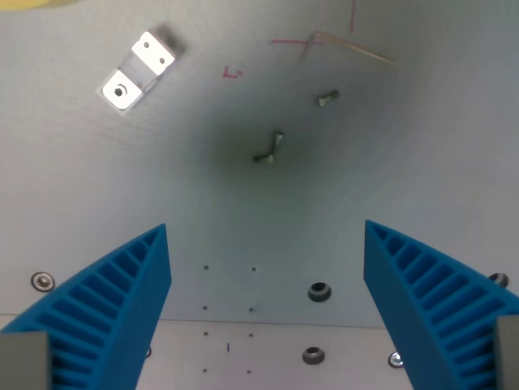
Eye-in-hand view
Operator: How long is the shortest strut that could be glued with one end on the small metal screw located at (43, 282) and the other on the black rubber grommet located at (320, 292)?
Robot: About 194 millimeters.
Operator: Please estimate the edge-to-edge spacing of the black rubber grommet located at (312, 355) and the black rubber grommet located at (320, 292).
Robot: About 43 millimeters.
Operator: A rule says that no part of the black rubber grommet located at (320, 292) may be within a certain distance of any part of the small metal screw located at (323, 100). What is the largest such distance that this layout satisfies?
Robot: About 138 millimeters.
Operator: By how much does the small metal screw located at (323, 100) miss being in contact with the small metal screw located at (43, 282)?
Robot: About 237 millimeters.
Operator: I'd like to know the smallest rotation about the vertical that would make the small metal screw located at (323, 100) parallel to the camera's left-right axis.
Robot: About 25°.
